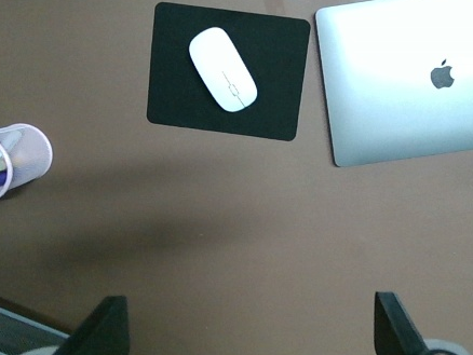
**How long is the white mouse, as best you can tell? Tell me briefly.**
Based on the photo, the length of the white mouse is estimated at 11.3 centimetres.

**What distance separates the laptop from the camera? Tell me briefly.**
From the lens, the laptop is about 54.3 centimetres away.

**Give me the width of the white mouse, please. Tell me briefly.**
To grasp the white mouse, the gripper must open about 5.7 centimetres.

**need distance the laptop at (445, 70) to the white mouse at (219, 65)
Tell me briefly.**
The straight-line distance between the laptop at (445, 70) and the white mouse at (219, 65) is 29.3 centimetres.

